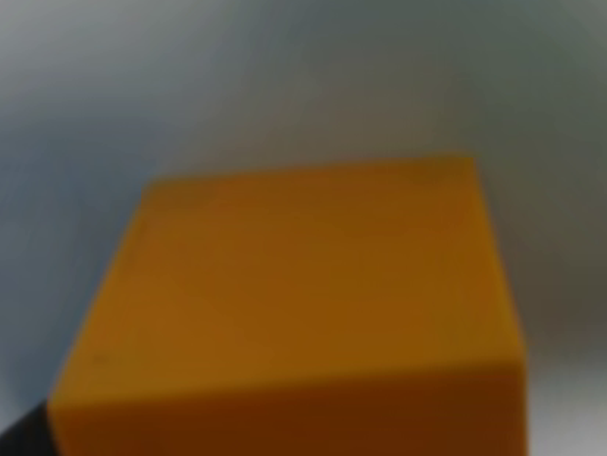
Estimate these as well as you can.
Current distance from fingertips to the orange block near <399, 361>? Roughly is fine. 4 cm
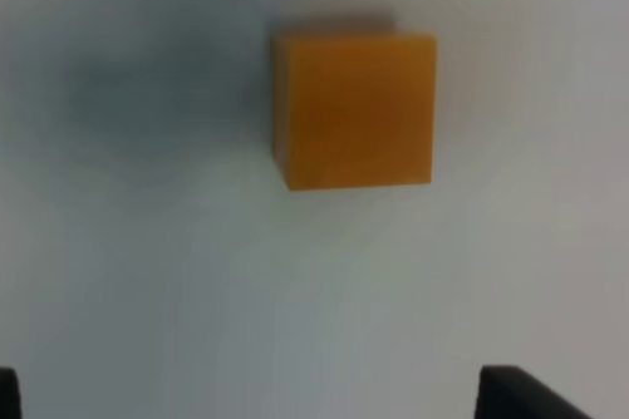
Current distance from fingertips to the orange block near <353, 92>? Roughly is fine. 12 cm
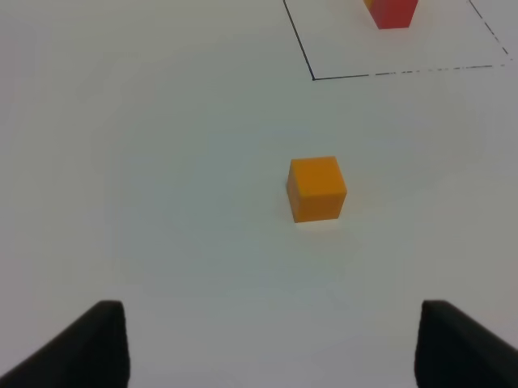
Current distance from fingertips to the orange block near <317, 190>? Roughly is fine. 27 cm
